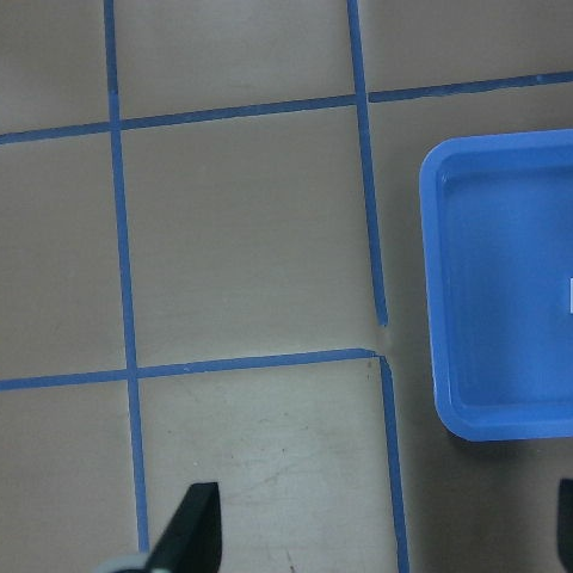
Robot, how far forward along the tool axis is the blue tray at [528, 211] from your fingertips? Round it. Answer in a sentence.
In the pointing direction, the distance still to close between the jaws and the blue tray at [528, 211] is 0.36 m.
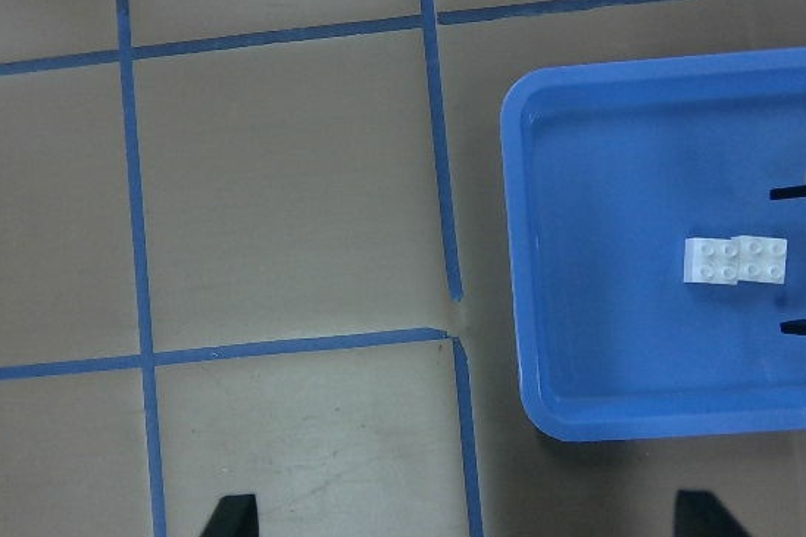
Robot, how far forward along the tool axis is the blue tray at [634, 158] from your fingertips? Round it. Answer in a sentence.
In the pointing direction, the distance still to close between the jaws and the blue tray at [634, 158] is 0.36 m.
